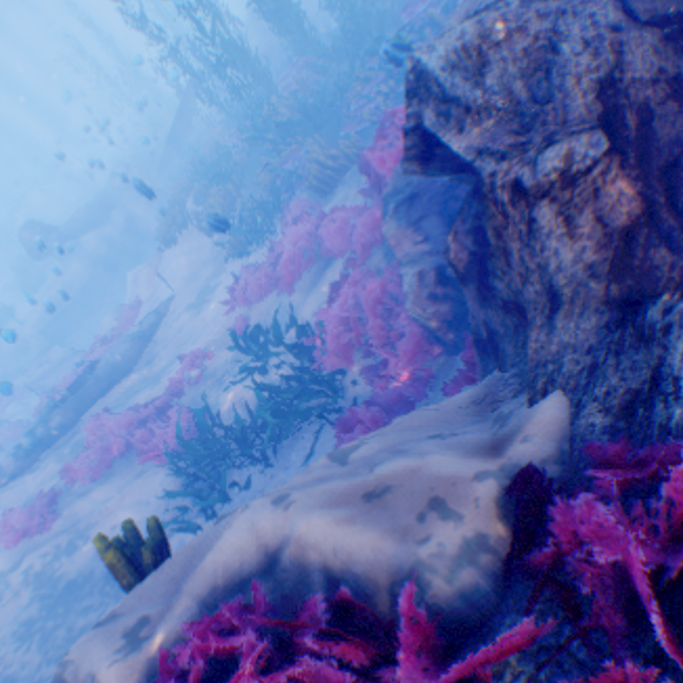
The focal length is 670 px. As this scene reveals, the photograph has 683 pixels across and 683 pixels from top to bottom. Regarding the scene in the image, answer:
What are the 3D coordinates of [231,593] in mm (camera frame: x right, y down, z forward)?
(-670, 1516, 3849)

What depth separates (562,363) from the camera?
449 cm

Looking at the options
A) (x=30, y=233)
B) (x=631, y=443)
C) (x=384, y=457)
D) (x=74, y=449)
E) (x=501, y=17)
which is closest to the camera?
(x=631, y=443)

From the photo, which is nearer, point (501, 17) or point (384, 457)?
point (384, 457)

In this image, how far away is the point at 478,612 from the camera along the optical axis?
3376 mm

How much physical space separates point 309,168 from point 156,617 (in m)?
13.2

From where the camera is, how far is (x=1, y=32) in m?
54.4

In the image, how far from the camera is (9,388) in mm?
17145

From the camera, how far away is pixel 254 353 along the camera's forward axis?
13.1 meters

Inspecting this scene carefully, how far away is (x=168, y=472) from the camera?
40.1 feet

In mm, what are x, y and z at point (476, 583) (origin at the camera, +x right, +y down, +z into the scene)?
(653, 1228, 3431)

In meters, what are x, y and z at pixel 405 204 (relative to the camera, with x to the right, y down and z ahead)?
(0.78, -1.83, 9.55)

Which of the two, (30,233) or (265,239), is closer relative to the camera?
(265,239)

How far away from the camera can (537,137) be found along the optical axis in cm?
478

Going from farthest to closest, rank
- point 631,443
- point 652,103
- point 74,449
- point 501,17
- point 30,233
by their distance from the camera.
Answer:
point 30,233, point 74,449, point 501,17, point 652,103, point 631,443

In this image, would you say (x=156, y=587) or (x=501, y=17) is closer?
(x=156, y=587)

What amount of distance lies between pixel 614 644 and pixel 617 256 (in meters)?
2.46

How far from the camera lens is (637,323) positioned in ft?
13.4

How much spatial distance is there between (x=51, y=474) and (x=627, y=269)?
534 inches

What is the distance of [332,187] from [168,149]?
56.0 ft

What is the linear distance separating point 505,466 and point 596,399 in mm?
628

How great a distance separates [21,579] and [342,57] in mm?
15192

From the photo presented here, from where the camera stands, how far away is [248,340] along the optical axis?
12345mm
